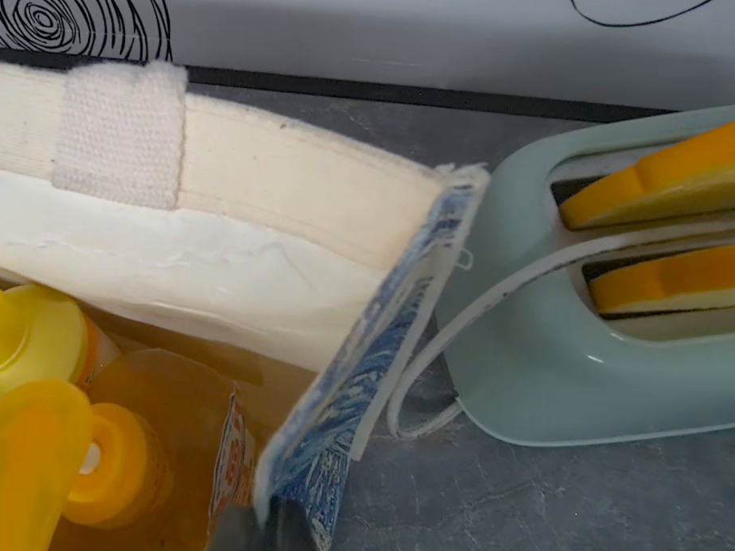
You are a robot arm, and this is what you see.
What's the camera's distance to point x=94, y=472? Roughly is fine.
0.16 meters
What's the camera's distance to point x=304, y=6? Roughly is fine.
0.47 meters
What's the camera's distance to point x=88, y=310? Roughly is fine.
0.21 meters
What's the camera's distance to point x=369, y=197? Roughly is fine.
0.14 meters
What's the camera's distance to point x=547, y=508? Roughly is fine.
0.39 meters
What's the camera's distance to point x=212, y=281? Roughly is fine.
0.17 meters
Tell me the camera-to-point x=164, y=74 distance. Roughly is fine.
0.14 meters
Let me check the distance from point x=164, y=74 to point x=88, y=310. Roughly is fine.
0.11 meters
